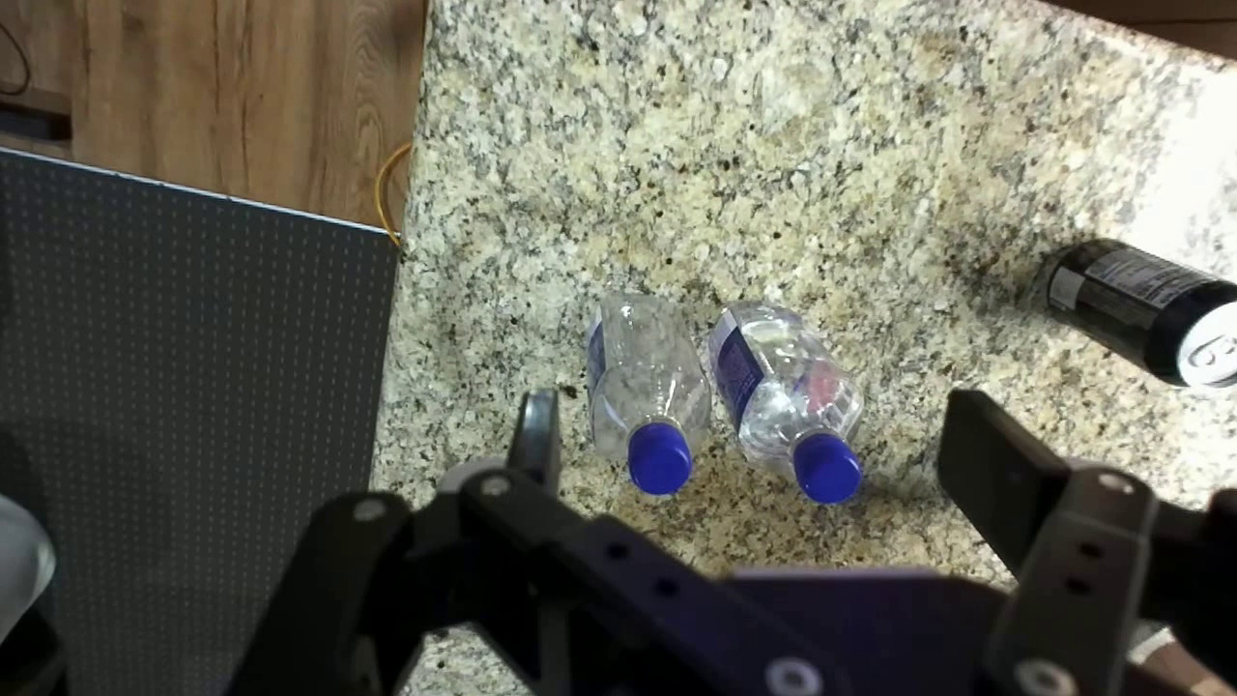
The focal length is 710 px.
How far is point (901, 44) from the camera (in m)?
0.435
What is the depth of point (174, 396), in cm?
141.9
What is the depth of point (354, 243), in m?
1.312
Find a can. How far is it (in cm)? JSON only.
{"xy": [1135, 305], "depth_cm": 41.8}
